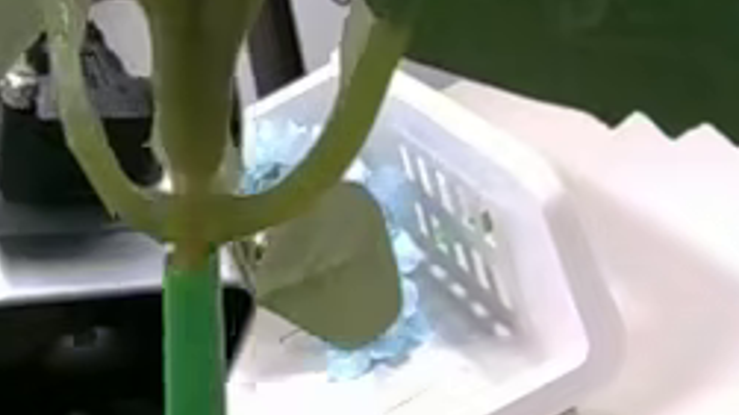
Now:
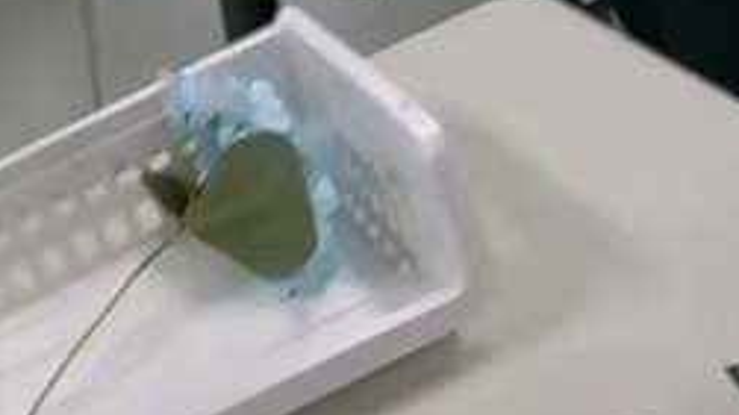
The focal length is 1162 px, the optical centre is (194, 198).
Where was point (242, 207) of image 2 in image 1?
[314, 268]
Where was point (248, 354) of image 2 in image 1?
out of view
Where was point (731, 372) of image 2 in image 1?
out of view
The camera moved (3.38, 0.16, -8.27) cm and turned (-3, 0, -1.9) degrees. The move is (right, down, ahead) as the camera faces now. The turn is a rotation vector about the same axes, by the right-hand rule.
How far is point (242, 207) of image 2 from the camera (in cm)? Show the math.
Match in image 1: (314, 268)
Lens distortion: small
With the camera's turn undone = (314, 268) rotated by (3, 0, 1.9) degrees = (312, 211)
Shift in x = 312 - 242 = 70 px
Pixels from centre = 312 - 194 = 118 px
Depth = (focal length * move right - pixels from centre * move ahead) / shift = (1162 * 3.38 - 118 * (-8.27)) / 70 = (3927.56 - (-975.86)) / 70 = 4903.42 / 70 = 70.0 cm
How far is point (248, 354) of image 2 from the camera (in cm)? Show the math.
Match in image 1: out of view, so can't triangulate
Depth ~ 68.1 cm
